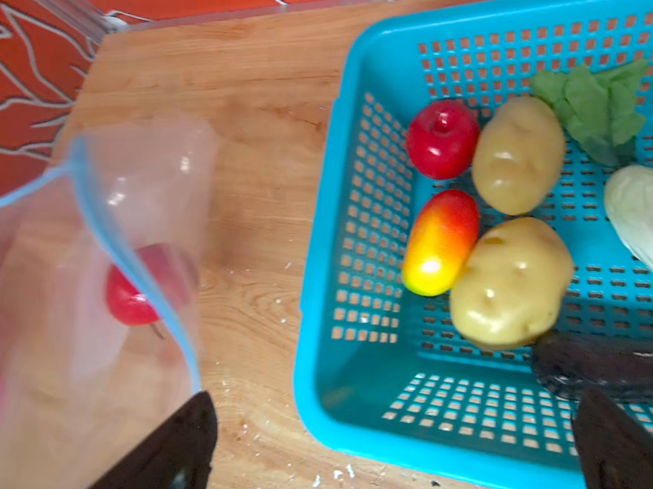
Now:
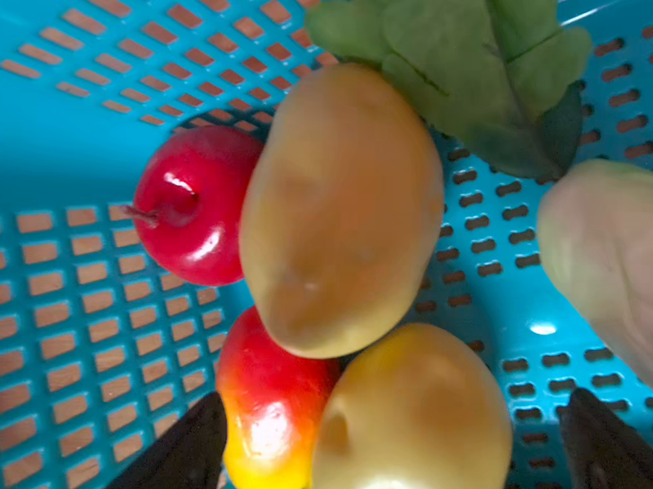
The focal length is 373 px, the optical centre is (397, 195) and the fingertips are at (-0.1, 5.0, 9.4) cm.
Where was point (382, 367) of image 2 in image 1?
[519, 222]
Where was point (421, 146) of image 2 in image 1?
[563, 139]
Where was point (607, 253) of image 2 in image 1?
[638, 188]
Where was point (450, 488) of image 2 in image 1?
[549, 267]
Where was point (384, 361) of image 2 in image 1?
[520, 221]
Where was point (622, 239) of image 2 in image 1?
[646, 183]
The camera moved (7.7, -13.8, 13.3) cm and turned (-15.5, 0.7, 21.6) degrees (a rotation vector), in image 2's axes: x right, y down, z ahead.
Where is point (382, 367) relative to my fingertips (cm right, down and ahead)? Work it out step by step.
In image 1: (519, 222)
Lens distortion: small
With the camera's turn undone = (519, 222) rotated by (15.5, -0.7, -21.6) degrees = (500, 75)
Parallax in y = 75 - 367 = -292 px
Pixels from centre = 75 - 195 = -120 px
Depth = (focal length * move down - pixels from centre * move ahead) / parallax = (373 * (-13.8) - (-120) * 13.3) / (-292) = (-5147.4 - (-1596)) / (-292) = -3551.4 / (-292) = 12.2 cm
Right of the camera: about -0.5 cm
Down from the camera: about 5.3 cm
Offset = (right, down, depth) - fingertips = (-0.5, 5.3, 12.2) - (-0.1, 5.0, 9.4) = (-0.4, 0.3, 2.8) cm
Is that point where the fingertips would close? no
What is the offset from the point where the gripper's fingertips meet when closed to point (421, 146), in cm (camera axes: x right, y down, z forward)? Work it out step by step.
In image 1: (563, 139)
Lens distortion: small
With the camera's turn undone = (563, 139) rotated by (15.5, -0.7, -21.6) degrees = (519, -33)
Parallax in y = -33 - 146 = -179 px
Pixels from centre = -33 - 195 = -228 px
Depth = (focal length * move down - pixels from centre * move ahead) / parallax = (373 * (-13.8) - (-228) * 13.3) / (-179) = (-5147.4 - (-3032.4)) / (-179) = -2115 / (-179) = 11.8 cm
Right of the camera: about 0.8 cm
Down from the camera: about -1.4 cm
Offset = (right, down, depth) - fingertips = (0.8, -1.4, 11.8) - (-0.1, 5.0, 9.4) = (0.9, -6.4, 2.4) cm
Is that point where the fingertips would close? no
